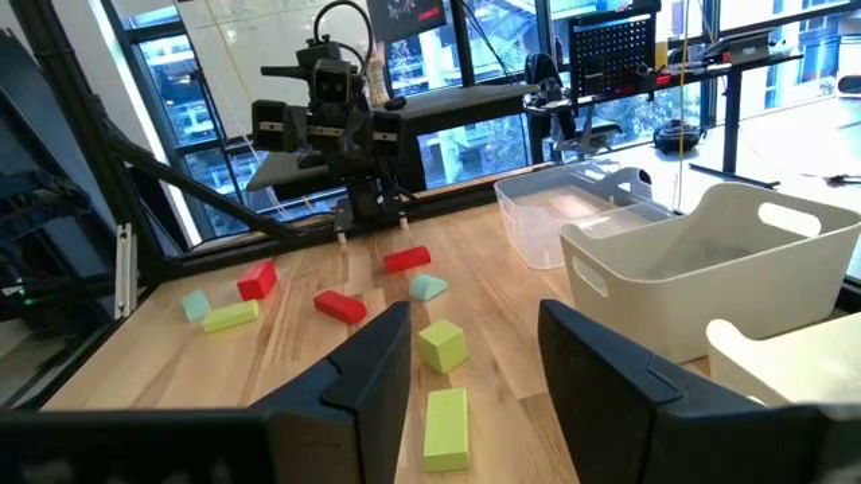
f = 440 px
open gripper how much for the yellow-green cube @ (x=440, y=336), in cm?

4.2 centimeters

What's the distance to the yellow-green cube @ (x=440, y=336) from the camera position, in cm?

37.8 centimeters

From this vantage point, how far off is the red block @ (x=332, y=303), in cm?

50.7 centimeters

Estimate how far from the lens the teal block @ (x=425, y=287) is. Report lengths in cm.

50.7 centimeters

